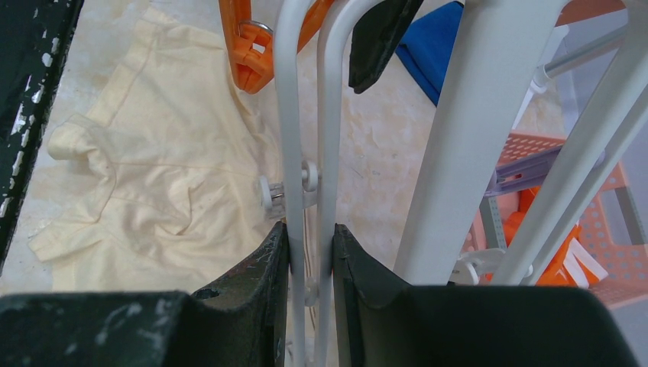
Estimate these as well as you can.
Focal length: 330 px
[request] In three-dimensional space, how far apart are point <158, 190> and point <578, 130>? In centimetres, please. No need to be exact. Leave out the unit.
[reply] 28
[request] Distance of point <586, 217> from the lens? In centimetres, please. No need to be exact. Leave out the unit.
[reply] 49
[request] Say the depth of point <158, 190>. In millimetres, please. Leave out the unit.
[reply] 278
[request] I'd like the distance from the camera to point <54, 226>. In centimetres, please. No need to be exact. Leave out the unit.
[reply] 25
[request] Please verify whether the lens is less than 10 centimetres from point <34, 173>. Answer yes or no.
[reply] No
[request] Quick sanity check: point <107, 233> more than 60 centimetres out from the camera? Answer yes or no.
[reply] No
